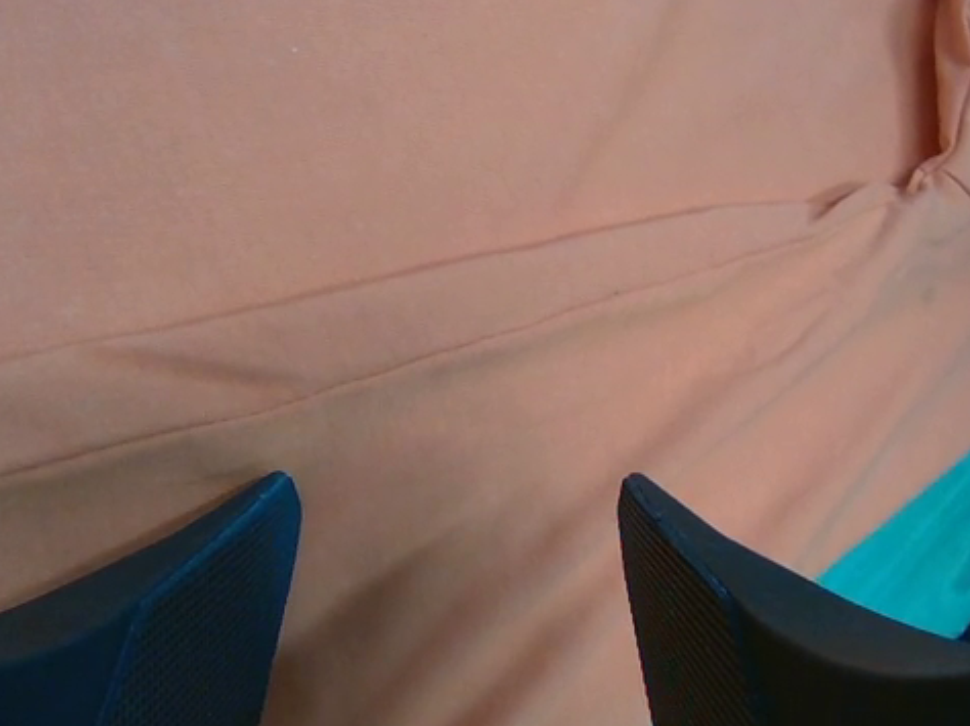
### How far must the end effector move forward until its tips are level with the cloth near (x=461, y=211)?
About 0.063 m.

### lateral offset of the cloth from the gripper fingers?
Right 0.001 m.

